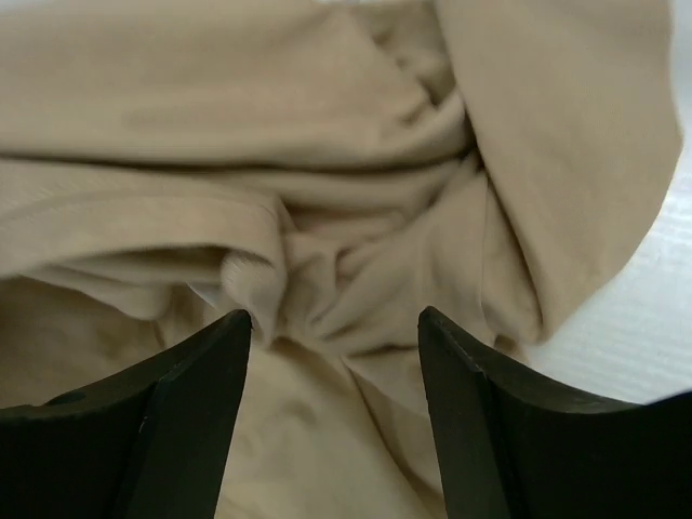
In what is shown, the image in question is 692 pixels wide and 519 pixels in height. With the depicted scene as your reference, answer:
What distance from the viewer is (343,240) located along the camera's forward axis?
0.174 metres

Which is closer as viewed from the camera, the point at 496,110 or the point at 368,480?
the point at 496,110

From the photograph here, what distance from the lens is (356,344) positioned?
0.613 ft

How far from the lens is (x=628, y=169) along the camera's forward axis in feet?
0.473

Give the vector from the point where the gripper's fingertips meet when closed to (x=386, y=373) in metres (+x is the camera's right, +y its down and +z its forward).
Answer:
(0.022, 0.029, 0.038)

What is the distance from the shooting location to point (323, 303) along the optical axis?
0.180 m

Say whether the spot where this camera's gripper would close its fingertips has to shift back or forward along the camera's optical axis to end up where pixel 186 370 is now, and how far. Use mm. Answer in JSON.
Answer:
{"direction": "back", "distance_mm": 56}

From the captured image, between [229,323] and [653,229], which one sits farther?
[653,229]

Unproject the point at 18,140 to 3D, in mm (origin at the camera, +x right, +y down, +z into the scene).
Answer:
(-113, -42, 145)

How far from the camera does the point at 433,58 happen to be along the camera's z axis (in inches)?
6.82

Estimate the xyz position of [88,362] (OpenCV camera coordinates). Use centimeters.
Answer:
(-13.4, 5.2, 21.8)

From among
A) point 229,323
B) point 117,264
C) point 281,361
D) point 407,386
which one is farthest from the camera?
point 281,361

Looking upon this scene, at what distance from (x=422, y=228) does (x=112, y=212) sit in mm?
111

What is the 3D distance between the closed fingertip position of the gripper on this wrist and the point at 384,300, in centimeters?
3.4

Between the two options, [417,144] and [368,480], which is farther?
[368,480]

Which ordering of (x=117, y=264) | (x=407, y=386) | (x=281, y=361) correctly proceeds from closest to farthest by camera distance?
(x=117, y=264) < (x=407, y=386) < (x=281, y=361)

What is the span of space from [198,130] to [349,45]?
6.8 centimetres

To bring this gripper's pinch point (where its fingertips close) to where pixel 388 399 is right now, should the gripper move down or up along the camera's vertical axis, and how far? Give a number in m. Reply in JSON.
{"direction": "down", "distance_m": 0.042}

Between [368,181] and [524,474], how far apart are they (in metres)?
0.125

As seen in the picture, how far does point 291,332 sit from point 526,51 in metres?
0.147

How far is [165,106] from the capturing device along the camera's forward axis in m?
0.157

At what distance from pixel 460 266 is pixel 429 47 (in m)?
0.092

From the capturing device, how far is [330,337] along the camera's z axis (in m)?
0.190

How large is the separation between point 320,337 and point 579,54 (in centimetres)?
14.9

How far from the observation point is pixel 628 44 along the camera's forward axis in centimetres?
15.7

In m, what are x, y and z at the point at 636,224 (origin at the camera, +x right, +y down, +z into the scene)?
(0.098, -0.013, 0.144)

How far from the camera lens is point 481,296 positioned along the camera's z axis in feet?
0.523
